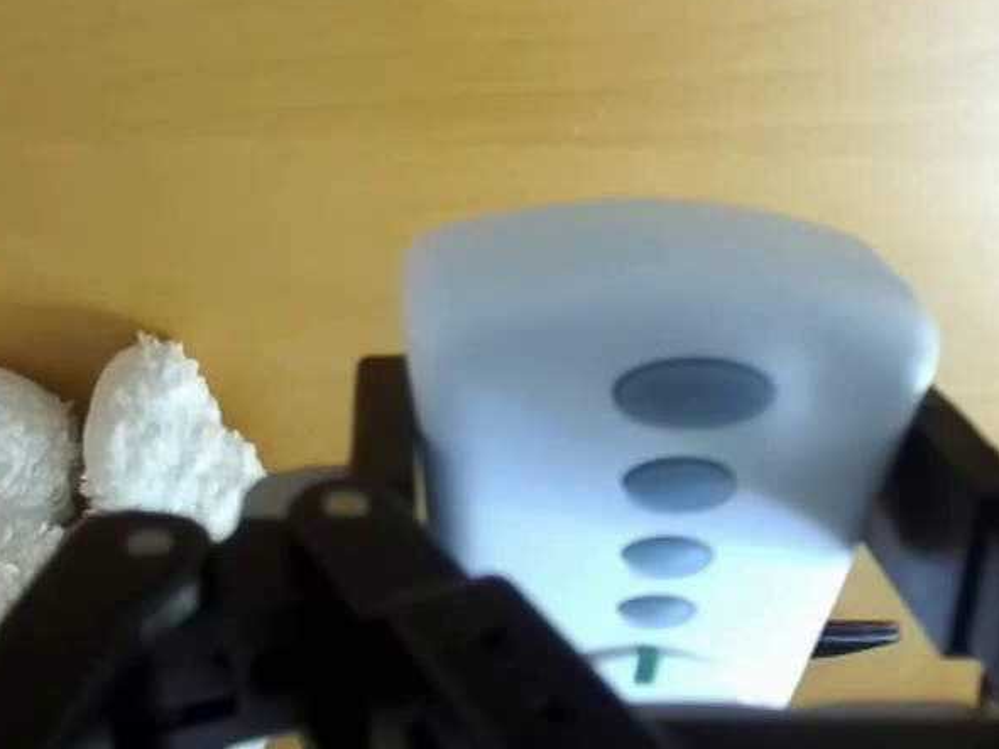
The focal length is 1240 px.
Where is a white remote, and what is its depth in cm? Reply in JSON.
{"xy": [666, 433], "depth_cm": 14.4}
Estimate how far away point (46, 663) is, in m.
0.098
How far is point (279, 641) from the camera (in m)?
0.117
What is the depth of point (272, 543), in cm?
12.4
